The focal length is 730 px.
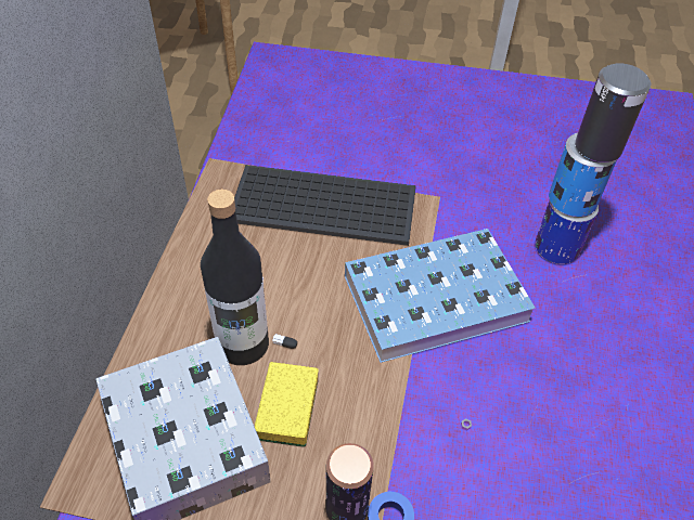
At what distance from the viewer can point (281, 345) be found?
1060 mm

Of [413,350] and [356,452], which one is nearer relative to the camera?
[356,452]

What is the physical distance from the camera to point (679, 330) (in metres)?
1.103

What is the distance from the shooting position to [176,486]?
0.858 meters

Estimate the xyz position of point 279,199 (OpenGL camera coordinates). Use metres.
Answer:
(-0.114, 0.101, -1.225)

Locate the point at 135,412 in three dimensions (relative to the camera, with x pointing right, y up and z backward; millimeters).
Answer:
(-266, -191, -918)

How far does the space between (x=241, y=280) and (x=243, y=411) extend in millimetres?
168

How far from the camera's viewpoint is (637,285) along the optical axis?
115.6 cm

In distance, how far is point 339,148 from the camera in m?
1.339

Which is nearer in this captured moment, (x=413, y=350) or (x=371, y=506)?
(x=371, y=506)

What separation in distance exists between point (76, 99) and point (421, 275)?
0.674 meters

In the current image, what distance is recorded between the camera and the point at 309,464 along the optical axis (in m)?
0.949

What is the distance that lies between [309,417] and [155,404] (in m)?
0.198

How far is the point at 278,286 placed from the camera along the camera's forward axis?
1.131 metres

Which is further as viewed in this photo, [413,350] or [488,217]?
[488,217]

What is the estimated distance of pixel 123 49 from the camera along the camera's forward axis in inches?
56.21

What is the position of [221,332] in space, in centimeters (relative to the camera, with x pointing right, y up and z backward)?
(-16.8, -9.7, -98.2)

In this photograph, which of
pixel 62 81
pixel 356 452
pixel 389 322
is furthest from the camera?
pixel 62 81

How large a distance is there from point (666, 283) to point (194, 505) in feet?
2.588

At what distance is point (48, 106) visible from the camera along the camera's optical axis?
1175mm

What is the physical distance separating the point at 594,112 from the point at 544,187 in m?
0.336

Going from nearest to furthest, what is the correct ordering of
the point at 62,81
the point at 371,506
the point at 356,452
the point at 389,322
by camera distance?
the point at 356,452 → the point at 371,506 → the point at 389,322 → the point at 62,81

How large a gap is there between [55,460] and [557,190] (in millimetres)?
1034
